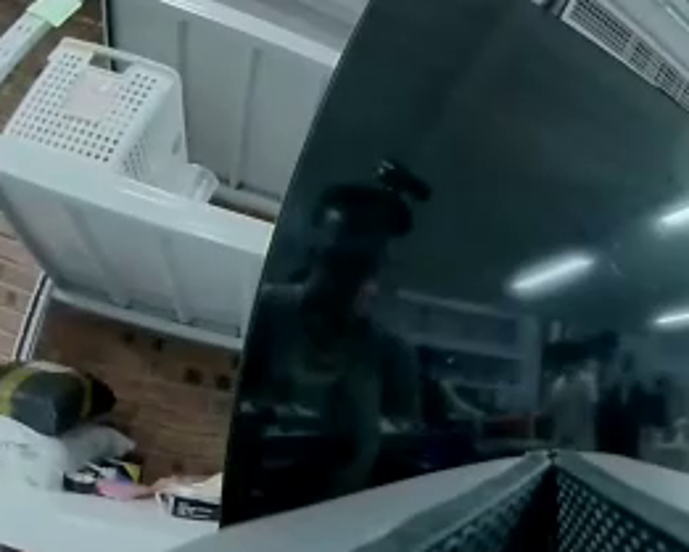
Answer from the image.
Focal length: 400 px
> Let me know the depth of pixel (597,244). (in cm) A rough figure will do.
31 cm
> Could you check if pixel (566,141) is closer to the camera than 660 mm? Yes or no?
yes
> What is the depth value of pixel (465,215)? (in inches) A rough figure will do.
11 in
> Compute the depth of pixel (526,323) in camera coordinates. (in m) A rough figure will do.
0.27 m
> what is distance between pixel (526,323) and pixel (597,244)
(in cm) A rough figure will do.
12 cm
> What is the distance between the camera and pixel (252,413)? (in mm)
227 mm
